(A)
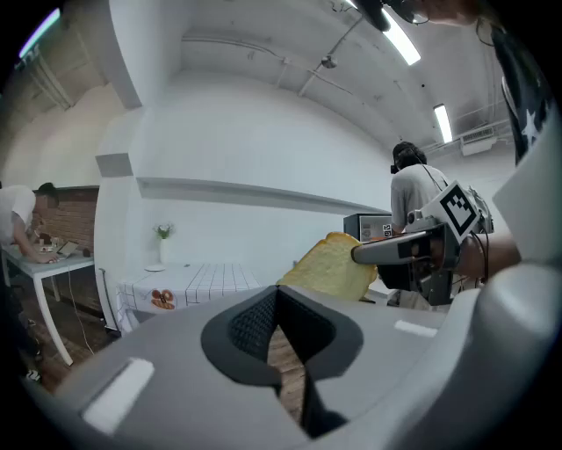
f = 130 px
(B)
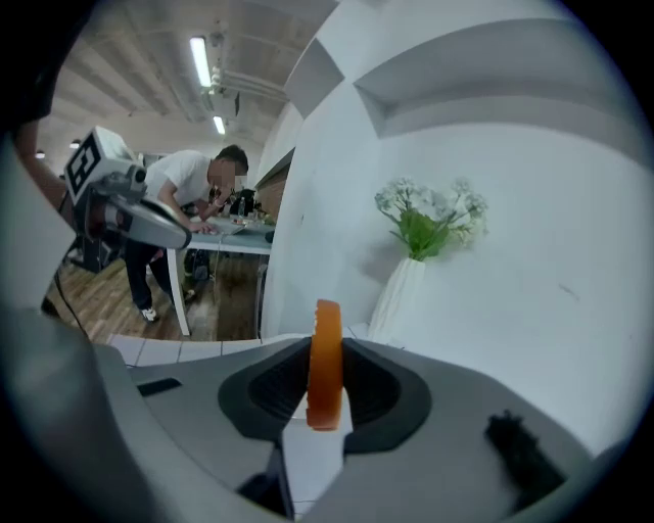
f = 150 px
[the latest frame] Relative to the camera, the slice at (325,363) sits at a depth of 9.5 cm.
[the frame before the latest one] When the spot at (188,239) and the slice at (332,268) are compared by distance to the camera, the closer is the slice at (332,268).
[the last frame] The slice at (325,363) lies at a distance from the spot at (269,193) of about 278.7 cm.
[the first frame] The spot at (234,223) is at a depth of 117.8 cm.
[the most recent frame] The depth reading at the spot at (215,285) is 146.1 cm.
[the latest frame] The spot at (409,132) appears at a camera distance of 35.0 cm.
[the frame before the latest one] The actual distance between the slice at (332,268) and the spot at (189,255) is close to 122.8 cm.
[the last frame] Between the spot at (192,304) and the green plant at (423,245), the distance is 166.8 cm.
